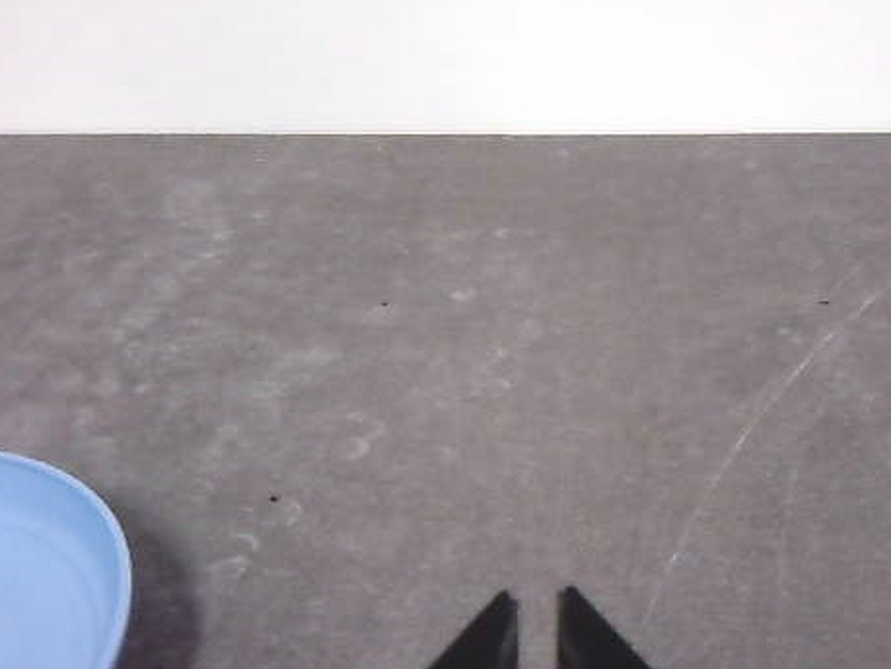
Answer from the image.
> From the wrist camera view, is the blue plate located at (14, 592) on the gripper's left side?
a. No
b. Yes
b
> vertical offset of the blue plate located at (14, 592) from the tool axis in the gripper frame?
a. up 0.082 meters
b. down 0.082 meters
b
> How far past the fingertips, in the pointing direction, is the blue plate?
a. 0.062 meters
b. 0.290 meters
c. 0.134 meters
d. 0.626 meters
c
